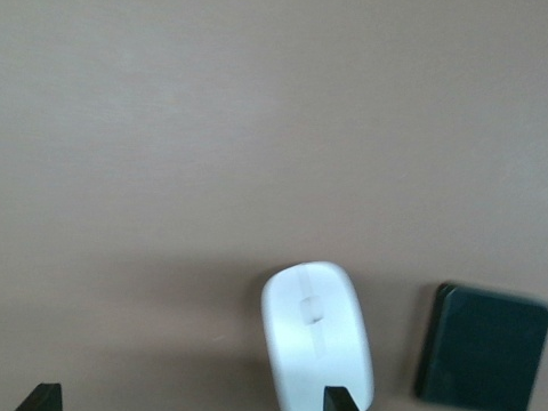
Approaching the mouse to sweep it over to the phone: come at it from the left or right, in camera terms?
Answer: left
In a horizontally flipped copy of this photo, which side of the phone would the mouse be on: left or right?
Answer: right
